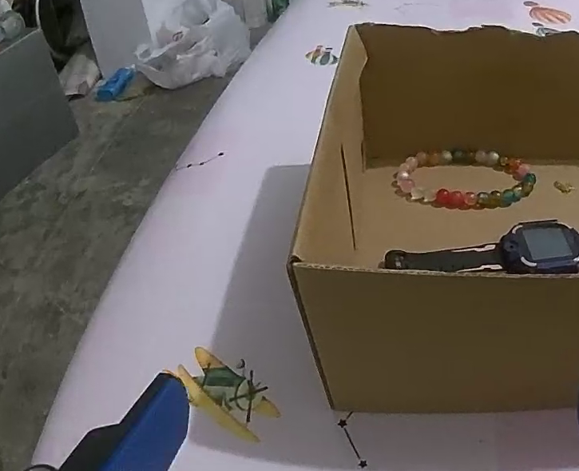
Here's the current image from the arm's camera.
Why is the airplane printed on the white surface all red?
The printed airplane isn't all red; it is yellow and green.

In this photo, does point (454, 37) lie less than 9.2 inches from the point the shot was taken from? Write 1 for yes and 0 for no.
0

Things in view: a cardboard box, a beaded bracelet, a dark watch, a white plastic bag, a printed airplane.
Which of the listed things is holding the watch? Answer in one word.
Box

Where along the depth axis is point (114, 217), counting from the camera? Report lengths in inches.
46.7 inches.

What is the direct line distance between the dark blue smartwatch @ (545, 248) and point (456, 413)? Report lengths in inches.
4.6 inches.

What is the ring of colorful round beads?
A beaded bracelet

